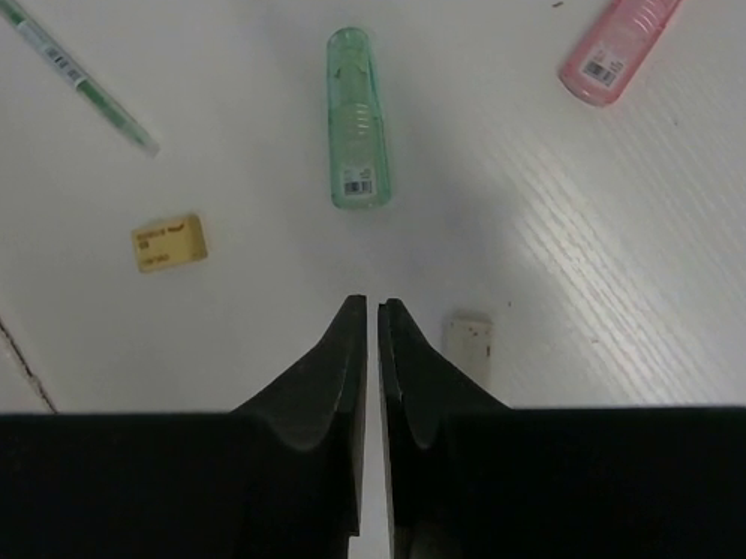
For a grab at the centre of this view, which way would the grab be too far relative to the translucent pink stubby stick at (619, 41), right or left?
Left
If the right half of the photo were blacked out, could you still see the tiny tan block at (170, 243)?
Yes
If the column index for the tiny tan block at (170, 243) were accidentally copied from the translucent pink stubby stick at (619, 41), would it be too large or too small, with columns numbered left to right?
Too large
